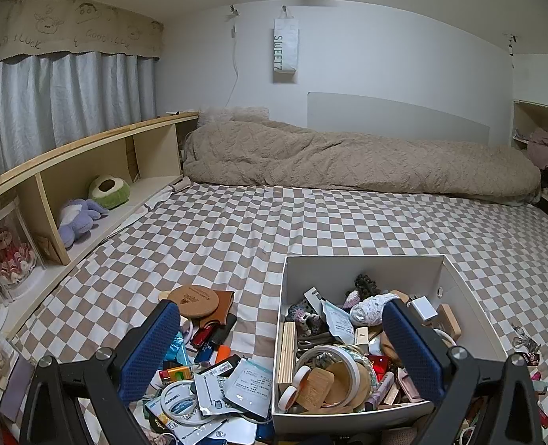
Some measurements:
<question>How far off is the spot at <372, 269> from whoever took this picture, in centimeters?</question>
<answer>39.9</answer>
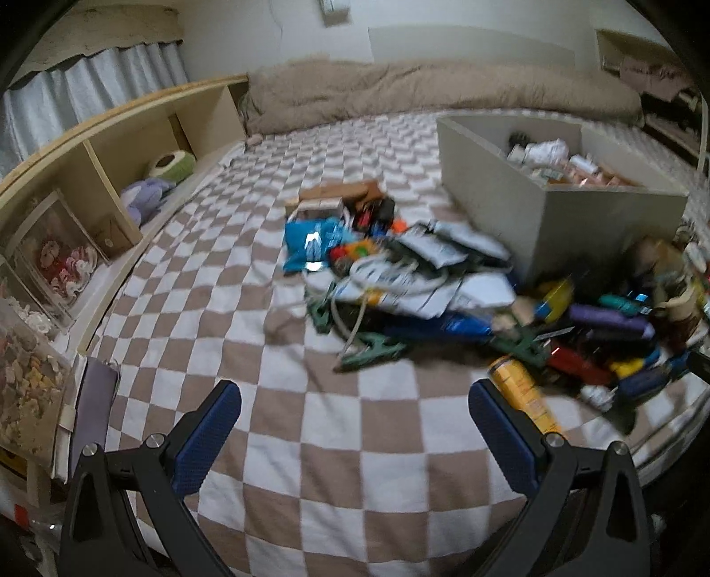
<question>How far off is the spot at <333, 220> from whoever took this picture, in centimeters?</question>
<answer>30.9</answer>
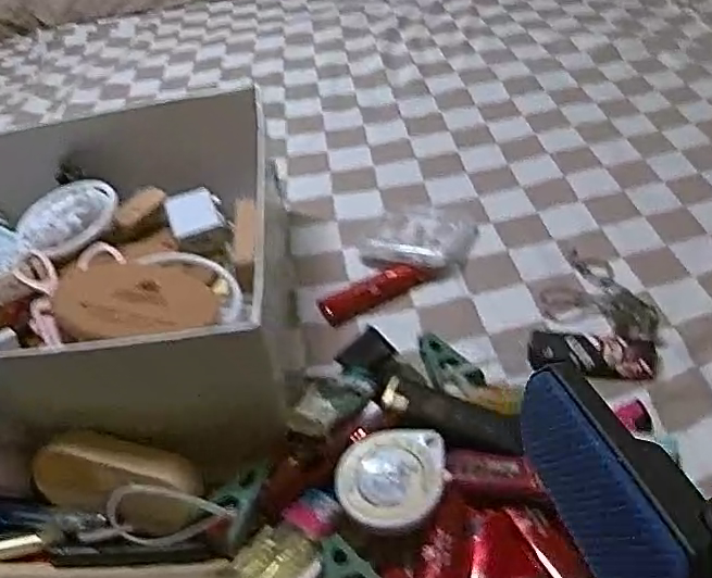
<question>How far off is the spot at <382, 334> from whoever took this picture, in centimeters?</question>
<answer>44.4</answer>
